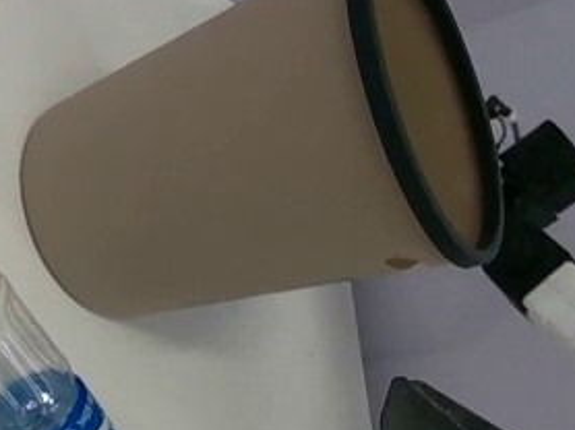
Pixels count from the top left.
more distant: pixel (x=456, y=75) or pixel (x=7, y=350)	pixel (x=456, y=75)
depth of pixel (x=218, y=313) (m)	0.679
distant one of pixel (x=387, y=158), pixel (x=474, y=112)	pixel (x=474, y=112)
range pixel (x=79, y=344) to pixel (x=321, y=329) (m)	0.384
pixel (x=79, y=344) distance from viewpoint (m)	0.515
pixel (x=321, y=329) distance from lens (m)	0.858
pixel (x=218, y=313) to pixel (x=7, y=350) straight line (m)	0.321
